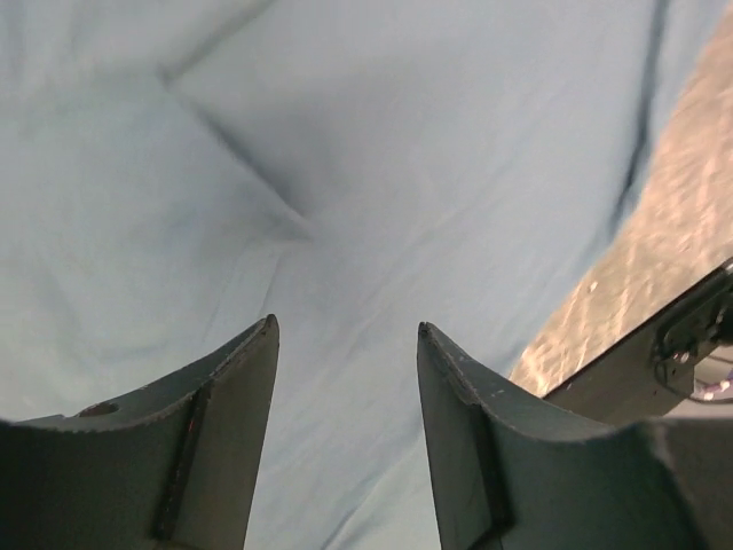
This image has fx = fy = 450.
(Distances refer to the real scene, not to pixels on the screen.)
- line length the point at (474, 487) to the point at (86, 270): 21.6 cm
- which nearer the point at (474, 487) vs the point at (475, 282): the point at (474, 487)
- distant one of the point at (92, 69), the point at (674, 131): the point at (674, 131)
